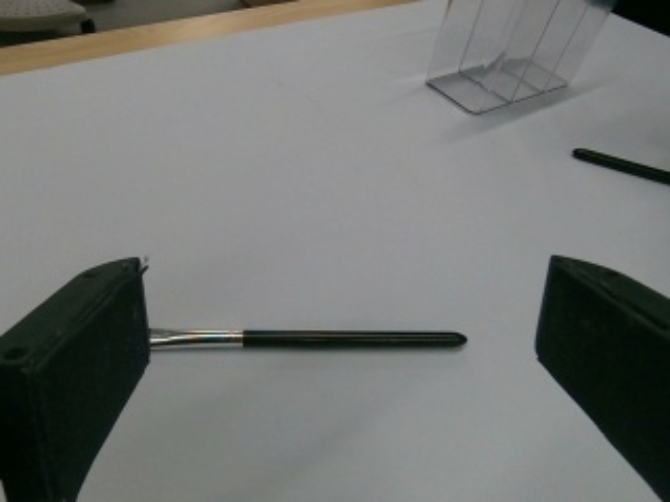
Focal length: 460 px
Tell me how far into the scene point (x=185, y=454) sits, measured from the camera.
(A) 0.166 m
(B) 0.458 m
(C) 0.100 m
(D) 0.276 m
Answer:
(A)
Checking: how far is point (x=229, y=126) from point (x=367, y=268)?
(A) 0.100 m
(B) 0.149 m
Answer:
(B)
Looking at this photo, would you say point (x=346, y=341) is nearer to the camera than point (x=367, y=268)?
(A) No
(B) Yes
Answer:
(B)
Depth comparison between point (x=258, y=279) and point (x=229, y=126): which is farther?
(A) point (x=258, y=279)
(B) point (x=229, y=126)
Answer:
(B)
Where along the depth axis is point (x=553, y=176), counting from the camera?
(A) 0.320 m
(B) 0.068 m
(C) 0.148 m
Answer:
(A)
For the log: distance between point (x=258, y=279) and point (x=346, y=341)?
(A) 0.096 m
(B) 0.055 m
(C) 0.031 m
Answer:
(B)
What's the distance to point (x=82, y=436) from the camera position?
(A) 0.039 m
(B) 0.023 m
(C) 0.068 m
Answer:
(C)
